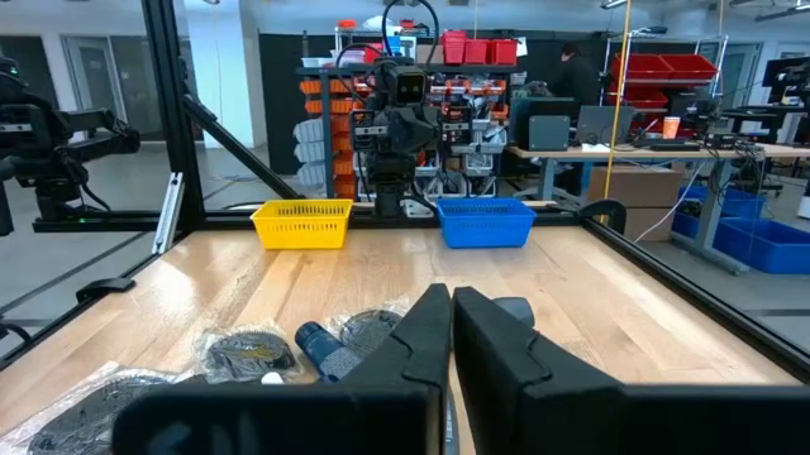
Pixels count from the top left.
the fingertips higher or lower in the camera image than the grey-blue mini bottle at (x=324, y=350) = Higher
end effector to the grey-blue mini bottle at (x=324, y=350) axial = 214mm
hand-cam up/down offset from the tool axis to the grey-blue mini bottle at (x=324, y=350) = Down: 174mm
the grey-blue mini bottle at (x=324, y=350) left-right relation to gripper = Left
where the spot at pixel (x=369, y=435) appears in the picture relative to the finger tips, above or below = Below
